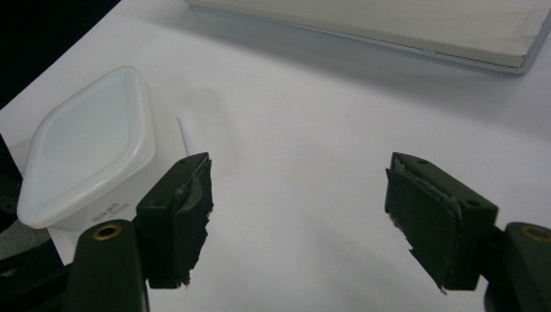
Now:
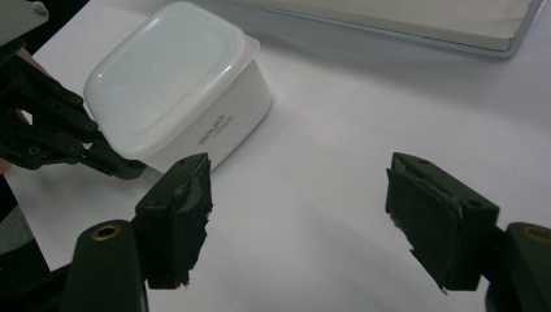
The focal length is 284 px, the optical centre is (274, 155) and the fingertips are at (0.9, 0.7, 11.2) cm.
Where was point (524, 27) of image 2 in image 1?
[537, 45]
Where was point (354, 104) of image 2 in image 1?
[358, 113]
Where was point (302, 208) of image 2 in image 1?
[301, 212]
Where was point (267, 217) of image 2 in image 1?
[266, 222]
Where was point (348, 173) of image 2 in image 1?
[349, 179]
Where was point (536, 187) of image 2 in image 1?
[548, 199]
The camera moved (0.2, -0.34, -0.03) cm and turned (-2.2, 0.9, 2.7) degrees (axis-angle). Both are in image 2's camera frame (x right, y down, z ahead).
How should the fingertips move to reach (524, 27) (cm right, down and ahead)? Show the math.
Same point in image 1: (537, 45)
Lens distortion: small
With the camera's turn undone = (537, 45) rotated by (2.2, -0.9, -2.7) degrees = (527, 22)
Shift in y = 22 − 27 = -5 px, too small to triangulate
Depth ≈ 17.1 cm
Right of the camera ≈ 15.2 cm
Down from the camera ≈ -7.8 cm
From the fingertips = (right, down, depth) − fingertips = (15.2, -7.8, 17.1) − (0.9, 0.7, 11.2) = (14.3, -8.5, 5.9) cm
Between the fingers? no
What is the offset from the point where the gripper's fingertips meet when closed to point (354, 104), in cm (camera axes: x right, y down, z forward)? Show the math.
Same point in image 1: (358, 113)
Lens distortion: small
With the camera's turn undone = (358, 113) rotated by (2.2, -0.9, -2.7) degrees = (351, 98)
Shift in y = 98 − 104 = -6 px, too small to triangulate
Depth ≈ 20.3 cm
Right of the camera = (x − centre x) × depth ÷ focal length = (354 − 274) × 20.3 ÷ 284 = 5.7 cm
Down from the camera = (y − centre y) × depth ÷ focal length = (104 − 155) × 20.3 ÷ 284 = -3.6 cm
From the fingertips = (right, down, depth) − fingertips = (5.7, -3.6, 20.3) − (0.9, 0.7, 11.2) = (4.8, -4.3, 9.1) cm
Between the fingers? no
